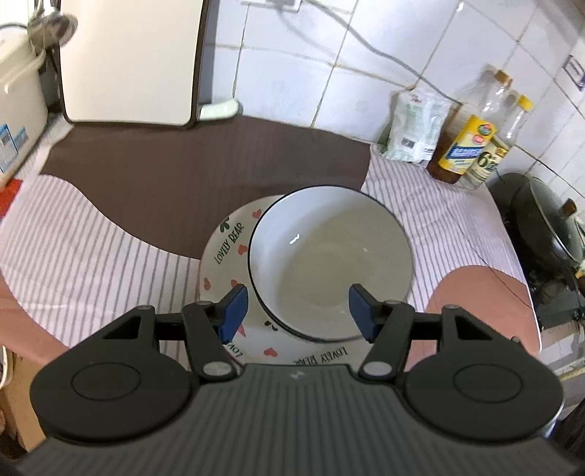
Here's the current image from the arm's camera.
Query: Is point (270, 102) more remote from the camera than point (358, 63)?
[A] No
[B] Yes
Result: B
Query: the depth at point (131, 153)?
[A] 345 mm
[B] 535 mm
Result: A
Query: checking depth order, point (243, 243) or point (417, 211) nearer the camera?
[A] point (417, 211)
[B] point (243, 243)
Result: B
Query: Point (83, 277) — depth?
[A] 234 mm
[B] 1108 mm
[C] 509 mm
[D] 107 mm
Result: A
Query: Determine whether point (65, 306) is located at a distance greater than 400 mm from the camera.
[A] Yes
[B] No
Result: B
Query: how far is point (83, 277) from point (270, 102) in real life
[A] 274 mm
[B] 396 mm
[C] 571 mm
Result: B
